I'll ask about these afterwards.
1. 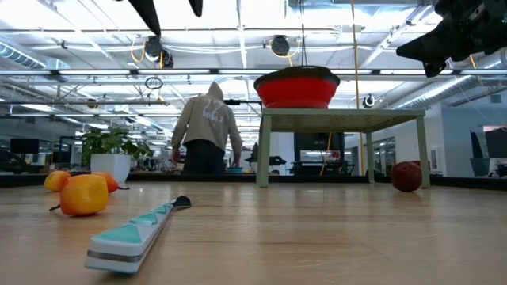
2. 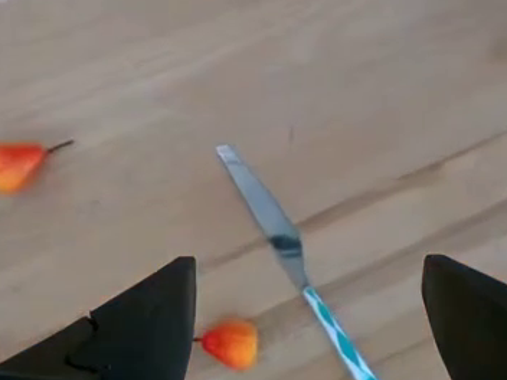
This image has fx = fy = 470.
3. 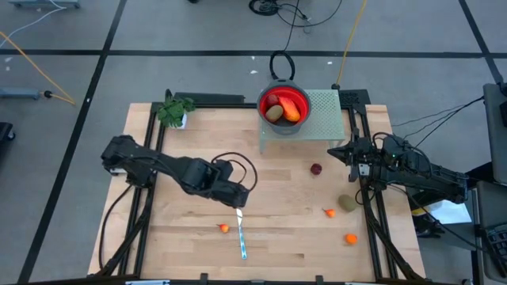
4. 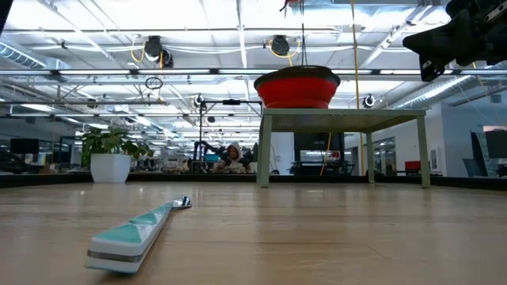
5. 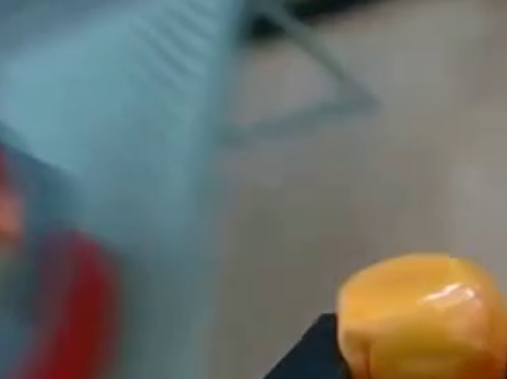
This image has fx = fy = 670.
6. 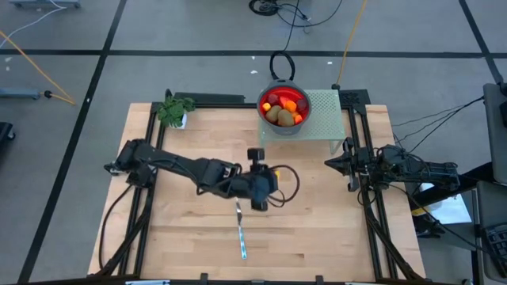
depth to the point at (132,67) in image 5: 43 centimetres.
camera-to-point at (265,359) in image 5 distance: 46 centimetres.
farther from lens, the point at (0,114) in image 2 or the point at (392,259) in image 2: The point at (392,259) in image 2.
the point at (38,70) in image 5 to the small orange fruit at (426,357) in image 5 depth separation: 43 centimetres.
